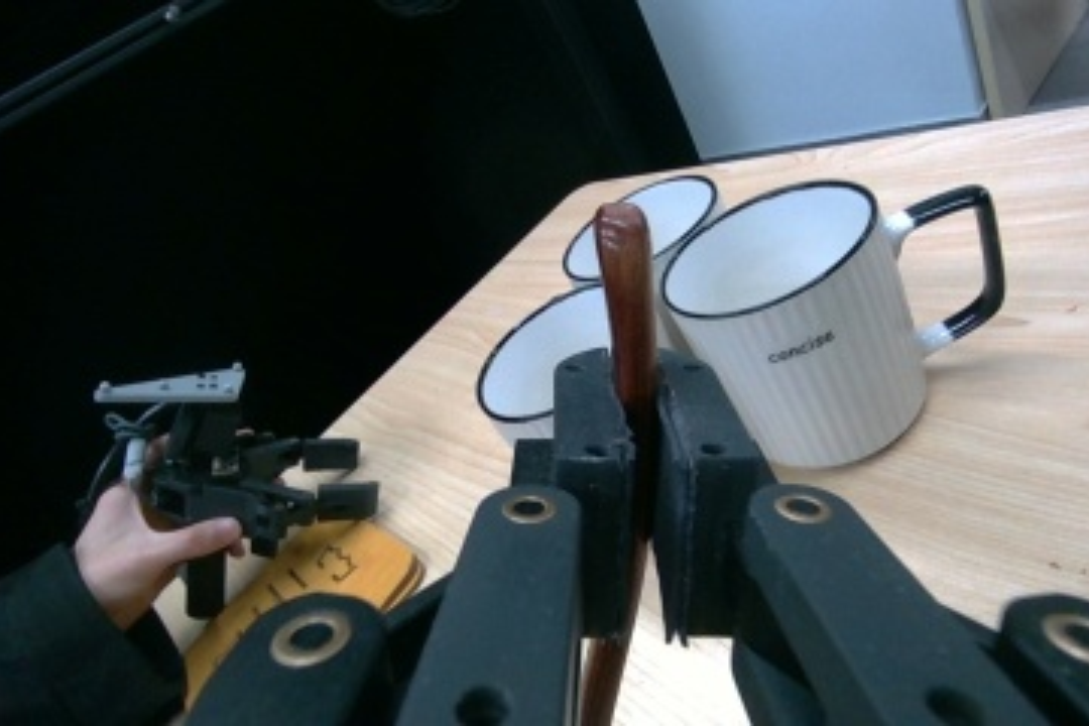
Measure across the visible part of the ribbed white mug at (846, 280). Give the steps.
Real size ≈ 10.6 cm
Edges: (781, 187), (925, 393)
Apparent size = √((925 - 781)² + (393 - 187)²) = 251 px
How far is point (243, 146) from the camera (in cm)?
122.3
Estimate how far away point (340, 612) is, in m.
0.057
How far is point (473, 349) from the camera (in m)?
0.555
